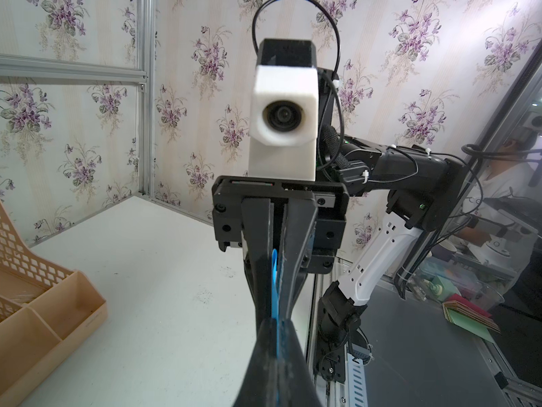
**Question:** Point (514,78) vs point (72,226): is the first one farther from the camera?
**Answer:** no

**Question:** Point (57,388) vs point (185,25): is the first one farther from the camera?
**Answer:** no

**Question:** Point (144,26) vs point (386,363): is the first one farther from the camera?
**Answer:** yes

**Question:** what depth is point (91,151) at
Answer in a sentence.
**Answer:** I'd estimate 69.9 cm.

**Question:** For the log: distance between point (144,26) and point (57,388)? Tell me briefly.
**Answer:** About 85.0 cm apart.

